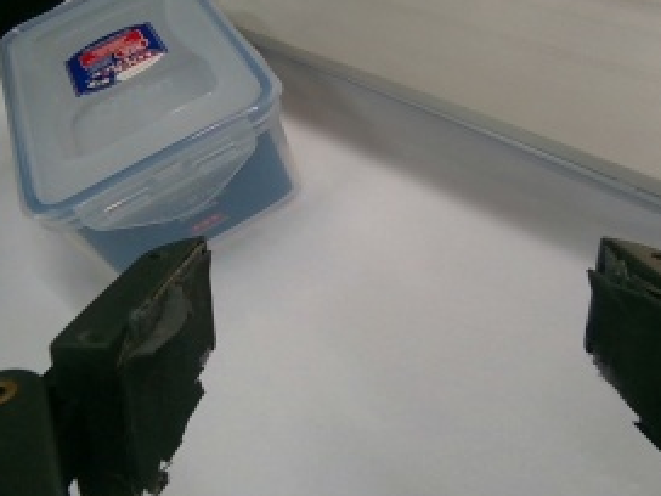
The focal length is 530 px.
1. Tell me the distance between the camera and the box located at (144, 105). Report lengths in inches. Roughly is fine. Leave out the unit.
10
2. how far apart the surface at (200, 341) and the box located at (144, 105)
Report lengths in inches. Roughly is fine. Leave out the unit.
8
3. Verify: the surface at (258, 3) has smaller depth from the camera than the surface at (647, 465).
No.
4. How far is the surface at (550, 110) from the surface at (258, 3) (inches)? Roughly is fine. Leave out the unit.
9
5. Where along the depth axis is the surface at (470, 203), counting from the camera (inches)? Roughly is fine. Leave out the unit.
10
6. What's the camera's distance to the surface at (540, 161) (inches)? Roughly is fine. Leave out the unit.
10
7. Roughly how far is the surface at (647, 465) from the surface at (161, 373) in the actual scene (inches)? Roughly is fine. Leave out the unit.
7
